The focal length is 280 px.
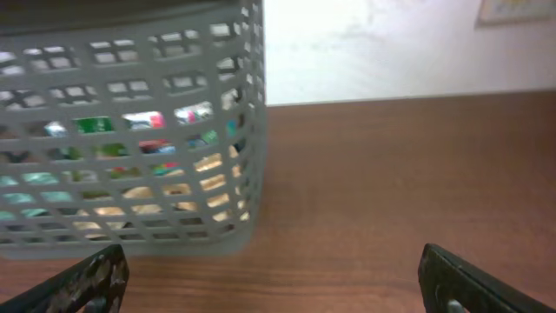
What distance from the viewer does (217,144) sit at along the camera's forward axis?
213 mm

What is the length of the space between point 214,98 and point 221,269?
0.203m

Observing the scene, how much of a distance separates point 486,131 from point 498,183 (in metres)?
0.136

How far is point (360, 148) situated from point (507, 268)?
0.241m

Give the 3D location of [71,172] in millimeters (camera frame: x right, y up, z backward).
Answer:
(-167, -14, -229)

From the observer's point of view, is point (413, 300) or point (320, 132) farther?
point (320, 132)

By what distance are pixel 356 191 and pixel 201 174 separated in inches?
9.26

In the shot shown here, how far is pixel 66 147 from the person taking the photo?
20.3 centimetres

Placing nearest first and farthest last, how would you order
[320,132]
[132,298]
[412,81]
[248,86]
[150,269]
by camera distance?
1. [248,86]
2. [132,298]
3. [150,269]
4. [320,132]
5. [412,81]

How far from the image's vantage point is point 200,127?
197mm

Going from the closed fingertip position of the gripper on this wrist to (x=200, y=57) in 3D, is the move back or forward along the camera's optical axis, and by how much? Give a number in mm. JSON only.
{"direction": "forward", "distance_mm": 71}

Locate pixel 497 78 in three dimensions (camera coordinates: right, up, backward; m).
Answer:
(0.443, 0.153, -0.557)

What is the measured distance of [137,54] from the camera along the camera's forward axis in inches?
6.17

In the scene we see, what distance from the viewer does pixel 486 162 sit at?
15.99 inches

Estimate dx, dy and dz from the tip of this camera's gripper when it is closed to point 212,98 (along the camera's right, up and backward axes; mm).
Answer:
(-41, 72, -90)

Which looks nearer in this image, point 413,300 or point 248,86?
point 248,86

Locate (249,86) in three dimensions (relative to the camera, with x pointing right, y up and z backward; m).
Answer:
(-0.020, 0.053, -0.218)

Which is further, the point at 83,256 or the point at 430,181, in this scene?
the point at 430,181

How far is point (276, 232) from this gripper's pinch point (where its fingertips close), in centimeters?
25.2

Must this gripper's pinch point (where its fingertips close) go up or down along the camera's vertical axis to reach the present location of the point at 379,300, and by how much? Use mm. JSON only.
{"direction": "down", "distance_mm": 102}

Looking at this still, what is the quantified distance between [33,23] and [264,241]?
0.905 ft

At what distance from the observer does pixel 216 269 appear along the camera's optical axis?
30.8 cm

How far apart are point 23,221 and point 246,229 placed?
218 millimetres

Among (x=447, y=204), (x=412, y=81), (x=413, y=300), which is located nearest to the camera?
(x=413, y=300)

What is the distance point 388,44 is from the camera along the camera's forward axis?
1.731 feet

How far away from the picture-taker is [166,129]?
0.629 ft

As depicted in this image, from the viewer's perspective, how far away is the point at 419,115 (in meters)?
0.529
